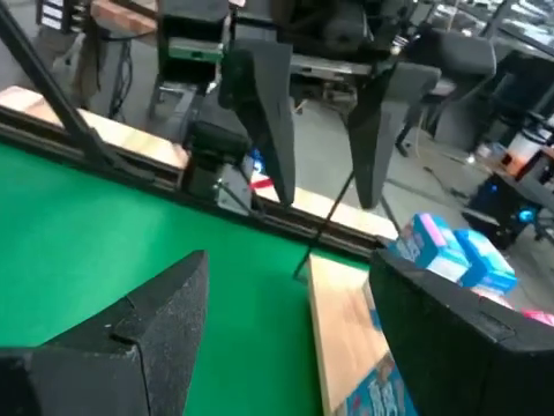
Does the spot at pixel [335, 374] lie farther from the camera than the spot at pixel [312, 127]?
No.
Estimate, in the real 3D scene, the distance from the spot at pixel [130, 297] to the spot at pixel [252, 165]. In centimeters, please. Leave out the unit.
50.2
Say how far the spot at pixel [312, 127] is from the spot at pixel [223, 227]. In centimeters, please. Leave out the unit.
341.8
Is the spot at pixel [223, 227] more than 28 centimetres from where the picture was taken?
Yes.
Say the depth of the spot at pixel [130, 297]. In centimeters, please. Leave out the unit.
7.4
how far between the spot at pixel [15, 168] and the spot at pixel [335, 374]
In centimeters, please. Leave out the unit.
46.5
